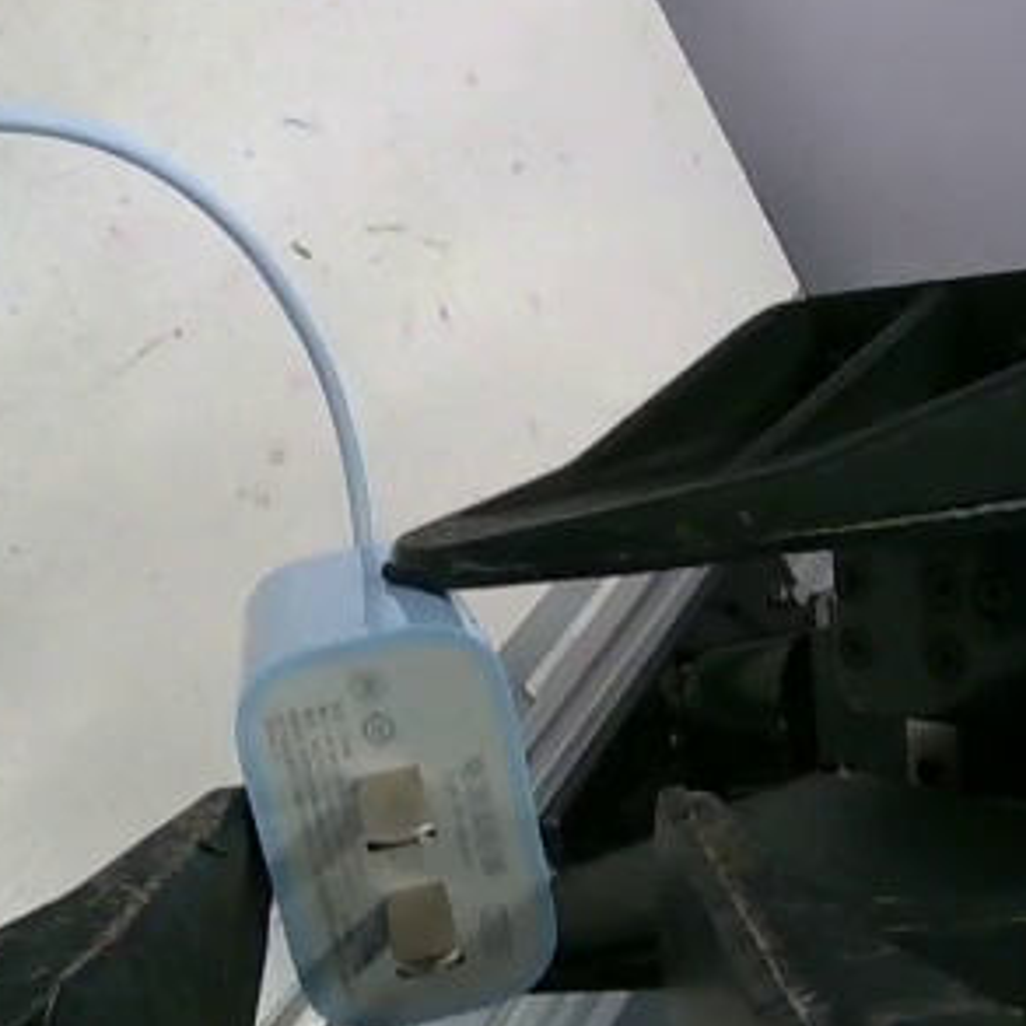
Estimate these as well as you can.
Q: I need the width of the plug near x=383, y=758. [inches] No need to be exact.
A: 1 inch
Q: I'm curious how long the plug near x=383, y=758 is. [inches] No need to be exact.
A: 2 inches
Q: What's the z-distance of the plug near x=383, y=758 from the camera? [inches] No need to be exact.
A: 5 inches
